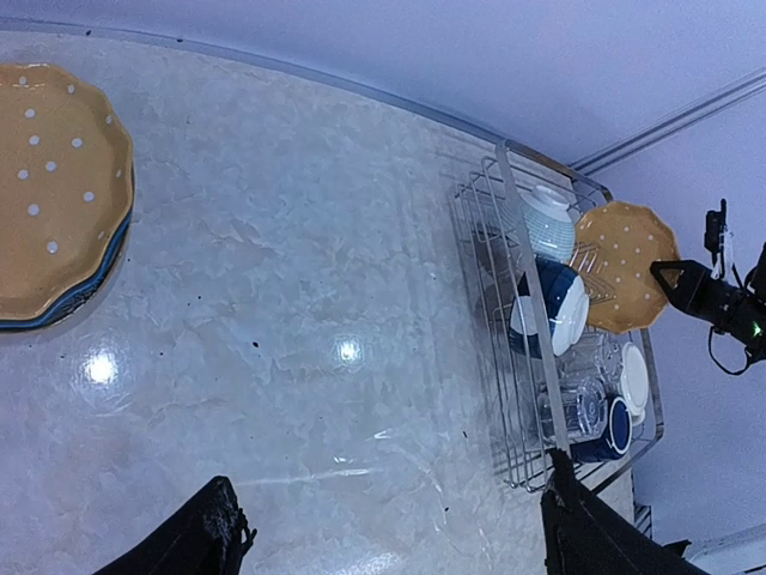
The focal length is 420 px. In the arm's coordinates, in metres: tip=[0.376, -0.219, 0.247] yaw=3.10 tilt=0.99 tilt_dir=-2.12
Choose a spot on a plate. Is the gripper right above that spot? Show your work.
Plate: pixel (65, 144)
Spot straight below the gripper: (196, 454)
Error right in the picture ≈ -0.141 m
Error up in the picture ≈ 0.194 m
Picture right, in the arm's axes = (cos(yaw), sin(yaw)) = (cos(3.10), sin(3.10)) = (-0.999, 0.042)
Picture up, in the arm's axes = (-sin(yaw), cos(yaw)) = (-0.042, -0.999)
Move = error right * picture right + error up * picture up = -0.141 * (-0.999, 0.042) + 0.194 * (-0.042, -0.999) = (0.133, -0.200) m
New position = tip + move = (0.376, -0.219) + (0.133, -0.200) = (0.509, -0.419) m
Length of the move = sqrt(0.133^2 + (-0.200)^2) = 0.240 m
Lined up (within 0.02 m)? 0.240 >= 0.02, so no
